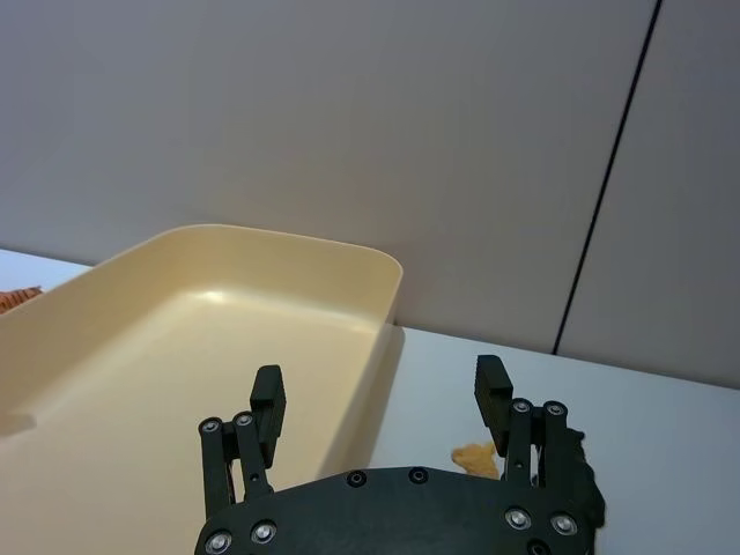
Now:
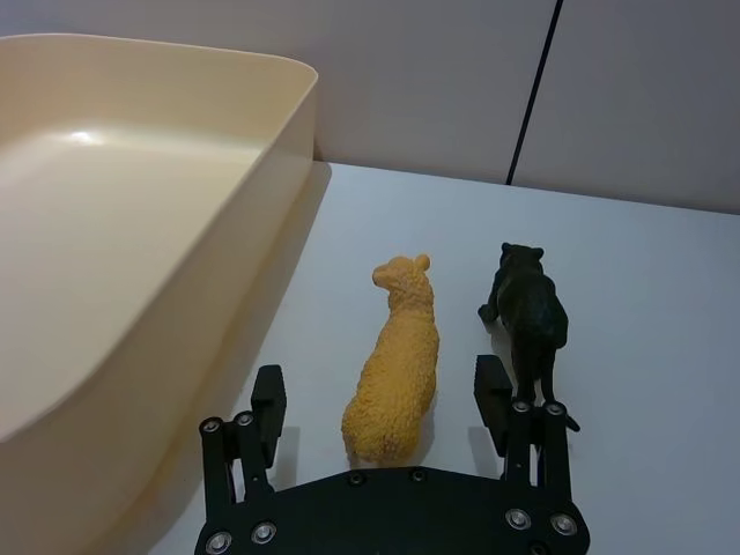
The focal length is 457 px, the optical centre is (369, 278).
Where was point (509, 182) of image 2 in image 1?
[555, 352]
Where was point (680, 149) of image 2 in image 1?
[707, 338]
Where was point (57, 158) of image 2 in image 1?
[194, 314]
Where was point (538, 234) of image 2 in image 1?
[582, 406]
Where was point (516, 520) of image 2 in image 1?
on the gripper
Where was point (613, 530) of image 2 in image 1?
out of view
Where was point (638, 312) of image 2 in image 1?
[676, 491]
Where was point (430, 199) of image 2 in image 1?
hidden
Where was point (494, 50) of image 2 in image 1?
[543, 255]
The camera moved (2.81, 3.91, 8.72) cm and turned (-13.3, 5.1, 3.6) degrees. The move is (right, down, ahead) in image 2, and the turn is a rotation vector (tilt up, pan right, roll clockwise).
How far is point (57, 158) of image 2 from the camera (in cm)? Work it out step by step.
Match in image 1: (194, 314)
Lens distortion: small
Without the rotation = (194, 314) rotated by (13.3, -5.1, -3.6) degrees = (144, 219)
Parallax in x = 144 - 57 = 87 px
Pixels from centre = 144 - 369 = -225 px
Depth = (focal length × move right - pixels from centre × move ahead) / parallax = (457 × 2.81 - (-225) × 8.72) / 87 = (1284.17 - (-1962)) / 87 = 3246.17 / 87 = 37.3 cm
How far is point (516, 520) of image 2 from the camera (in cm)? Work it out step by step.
Match in image 1: it moves with the camera, so can't triangulate
Estimated depth ≈ 10.3 cm
